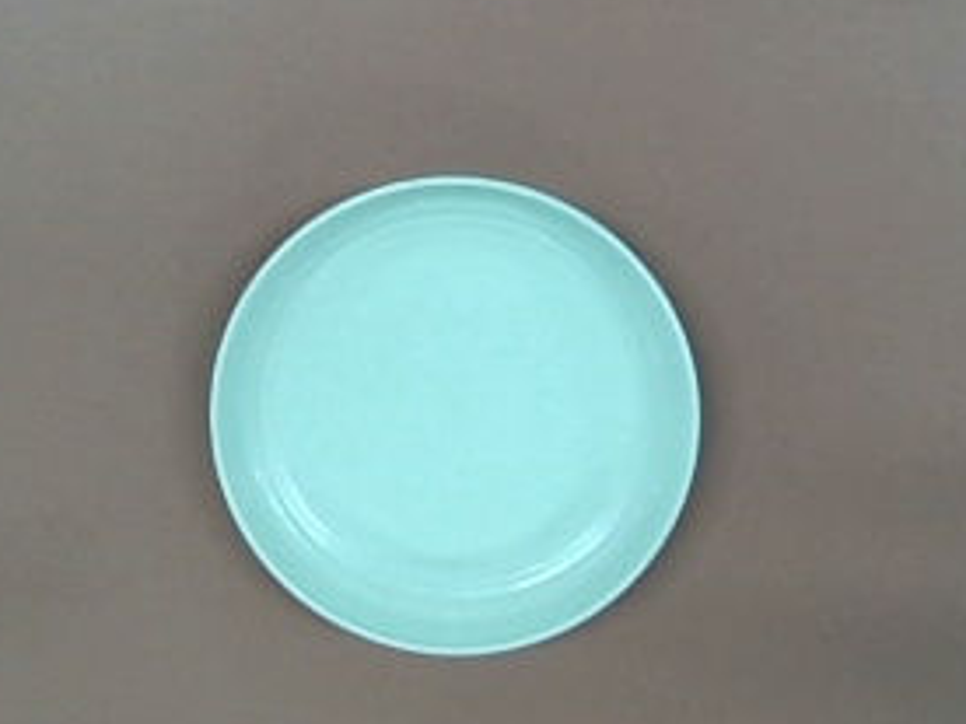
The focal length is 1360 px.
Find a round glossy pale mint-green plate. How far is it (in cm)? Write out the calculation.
Pixel: (453, 368)
Edge pixels: (211, 416), (698, 416)
Apparent size = 698 - 211 = 487 px
Real size ≈ 19.8 cm
Distance from the camera = focal length * real size / apparent size = 1360 * 19.8 / 487 = 55.3 cm
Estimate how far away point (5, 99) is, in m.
0.559
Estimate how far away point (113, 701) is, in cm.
59.9
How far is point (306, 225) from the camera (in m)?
0.537
